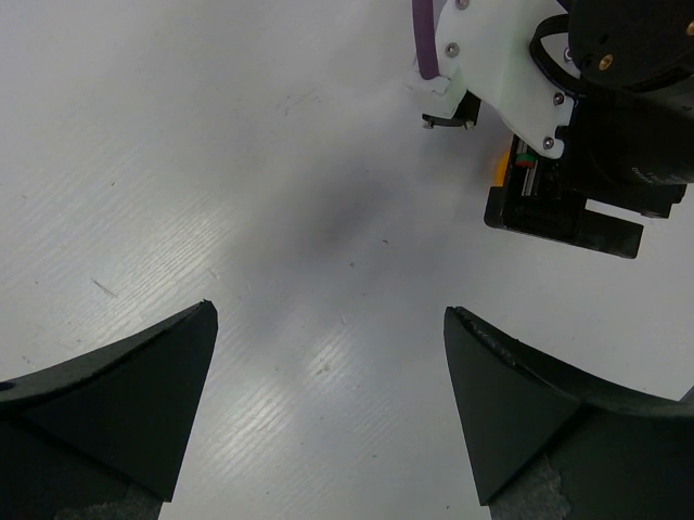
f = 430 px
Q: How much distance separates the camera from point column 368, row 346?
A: 30.2 cm
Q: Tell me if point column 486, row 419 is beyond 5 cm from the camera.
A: yes
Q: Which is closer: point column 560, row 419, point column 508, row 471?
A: point column 560, row 419
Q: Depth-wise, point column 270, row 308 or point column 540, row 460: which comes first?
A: point column 540, row 460
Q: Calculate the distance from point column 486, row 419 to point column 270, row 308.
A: 20.0 cm
